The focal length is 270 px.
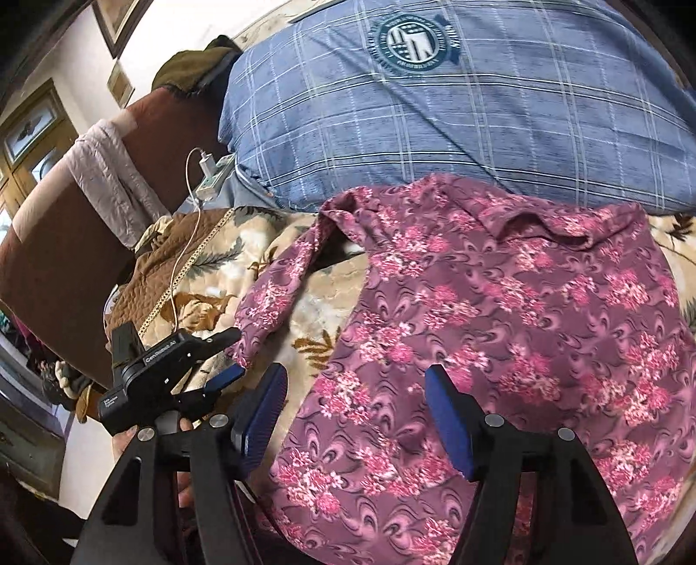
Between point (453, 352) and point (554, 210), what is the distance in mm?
249

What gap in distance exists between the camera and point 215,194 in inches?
21.27

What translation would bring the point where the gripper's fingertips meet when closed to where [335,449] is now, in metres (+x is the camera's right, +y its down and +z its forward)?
(-0.017, 0.104, 0.088)

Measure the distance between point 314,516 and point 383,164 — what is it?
501 mm

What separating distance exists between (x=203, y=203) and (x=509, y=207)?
24.52 inches

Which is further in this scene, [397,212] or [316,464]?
[397,212]

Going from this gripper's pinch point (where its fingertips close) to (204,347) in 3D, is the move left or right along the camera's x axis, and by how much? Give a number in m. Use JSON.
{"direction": "left", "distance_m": 0.138}

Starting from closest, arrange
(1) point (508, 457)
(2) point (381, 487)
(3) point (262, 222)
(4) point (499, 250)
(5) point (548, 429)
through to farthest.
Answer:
(1) point (508, 457), (5) point (548, 429), (2) point (381, 487), (4) point (499, 250), (3) point (262, 222)

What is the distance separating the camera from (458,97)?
0.970ft

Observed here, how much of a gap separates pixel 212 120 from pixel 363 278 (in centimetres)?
71.9

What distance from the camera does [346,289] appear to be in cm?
35.0

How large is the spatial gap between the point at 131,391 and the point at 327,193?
1.532ft

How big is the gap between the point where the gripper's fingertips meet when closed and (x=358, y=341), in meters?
0.152

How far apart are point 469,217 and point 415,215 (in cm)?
7.4

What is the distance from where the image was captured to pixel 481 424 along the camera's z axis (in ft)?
0.237

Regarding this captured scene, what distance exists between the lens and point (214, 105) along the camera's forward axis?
0.576 metres

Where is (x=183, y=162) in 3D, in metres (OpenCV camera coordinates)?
(-0.482, -0.384, 0.575)

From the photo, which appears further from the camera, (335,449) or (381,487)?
(335,449)

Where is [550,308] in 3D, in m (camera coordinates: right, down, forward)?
(0.199, 0.011, 0.215)

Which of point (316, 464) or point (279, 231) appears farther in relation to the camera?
point (279, 231)

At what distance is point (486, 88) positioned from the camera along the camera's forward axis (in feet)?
0.870

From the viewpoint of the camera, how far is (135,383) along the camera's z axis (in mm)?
154

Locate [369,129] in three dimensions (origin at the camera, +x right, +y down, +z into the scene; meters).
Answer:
(0.028, -0.289, 0.394)

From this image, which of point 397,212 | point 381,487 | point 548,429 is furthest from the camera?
point 397,212

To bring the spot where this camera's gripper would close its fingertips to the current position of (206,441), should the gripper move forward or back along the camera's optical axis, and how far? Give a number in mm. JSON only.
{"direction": "back", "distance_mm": 66}

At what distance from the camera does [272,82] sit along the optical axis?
0.408 meters

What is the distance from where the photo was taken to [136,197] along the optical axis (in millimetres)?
479
